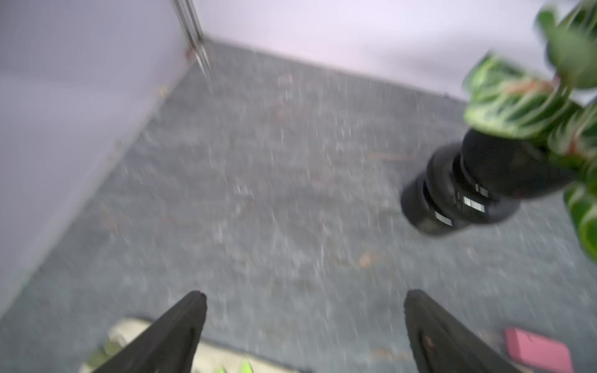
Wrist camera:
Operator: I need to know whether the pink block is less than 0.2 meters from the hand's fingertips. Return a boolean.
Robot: false
